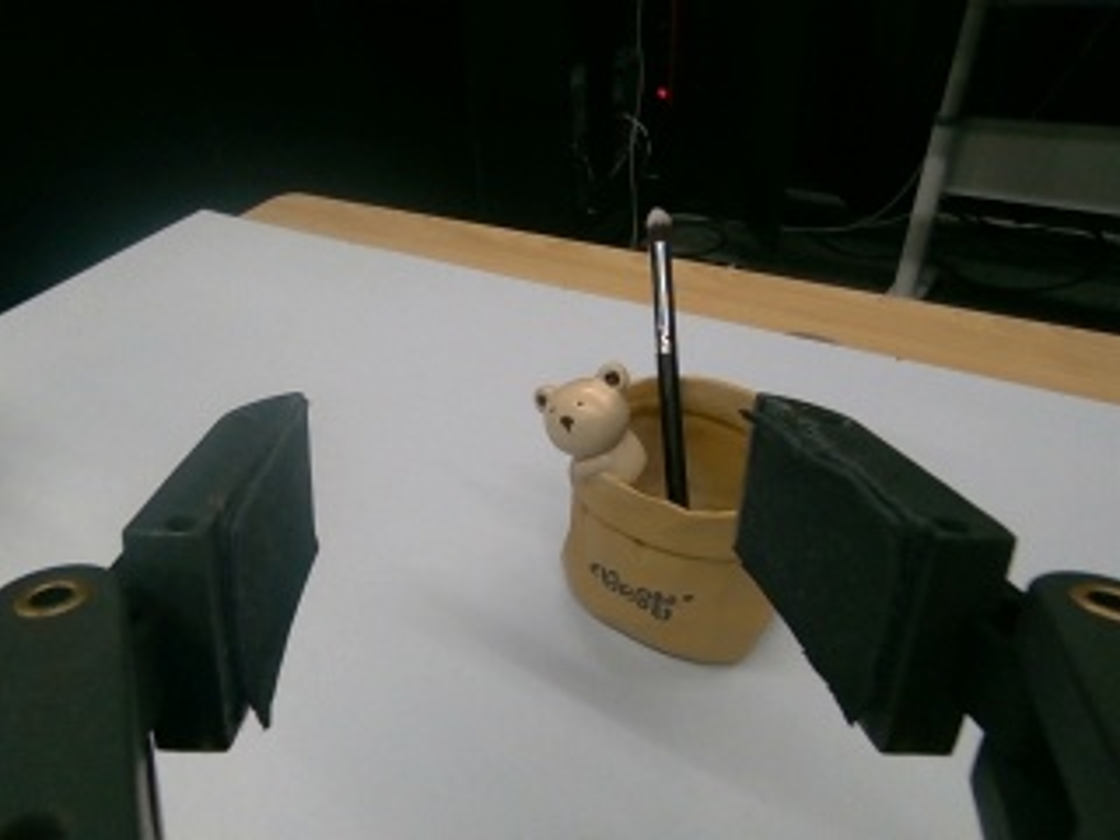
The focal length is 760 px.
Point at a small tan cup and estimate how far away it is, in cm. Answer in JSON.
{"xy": [659, 582], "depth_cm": 24.9}
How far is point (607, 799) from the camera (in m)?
0.240
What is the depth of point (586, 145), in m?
1.819
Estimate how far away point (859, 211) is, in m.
1.812
